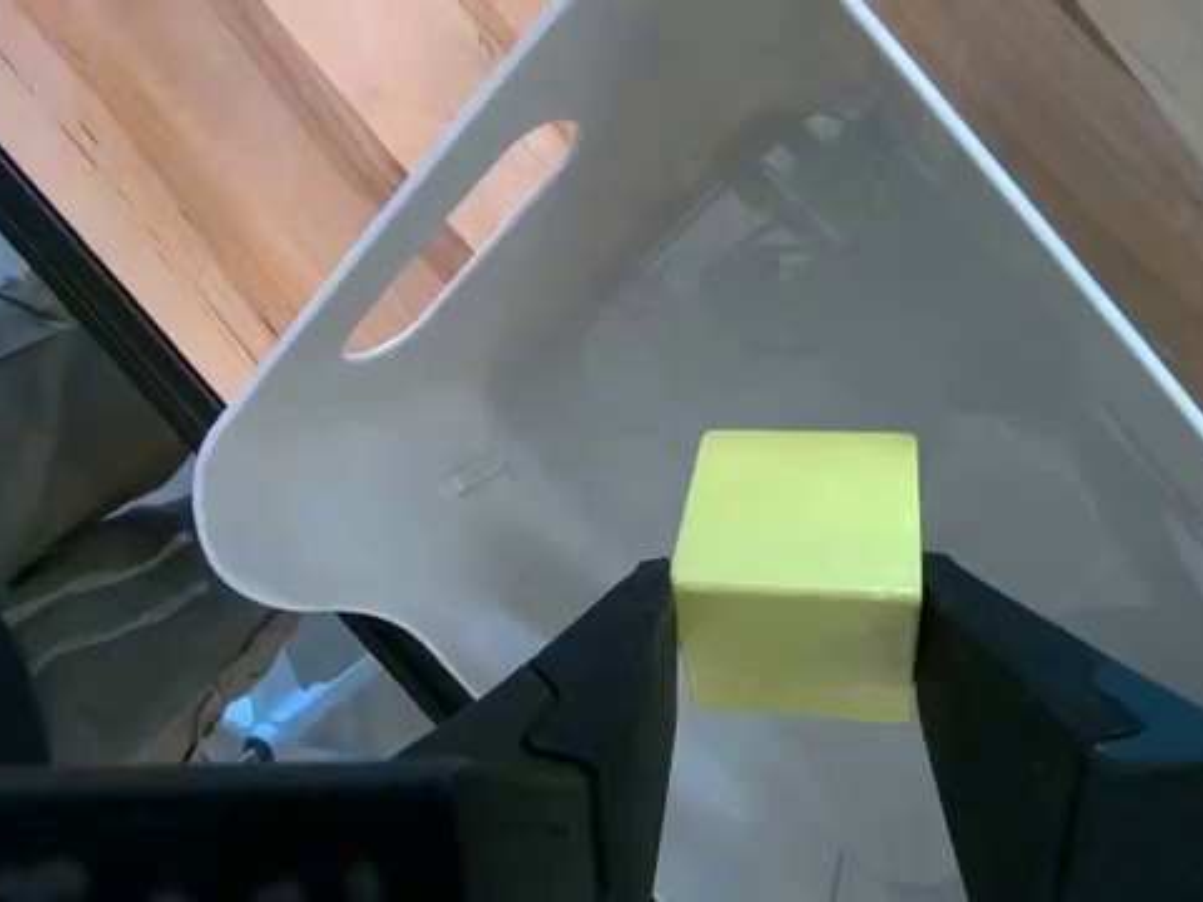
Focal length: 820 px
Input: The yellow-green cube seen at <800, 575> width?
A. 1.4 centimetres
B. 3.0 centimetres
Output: B. 3.0 centimetres
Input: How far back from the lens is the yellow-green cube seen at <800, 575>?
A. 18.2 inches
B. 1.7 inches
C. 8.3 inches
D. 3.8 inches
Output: D. 3.8 inches
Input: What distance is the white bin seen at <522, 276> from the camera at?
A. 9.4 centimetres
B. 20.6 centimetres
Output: B. 20.6 centimetres
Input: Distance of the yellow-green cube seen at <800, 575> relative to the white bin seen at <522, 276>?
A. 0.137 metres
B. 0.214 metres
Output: A. 0.137 metres
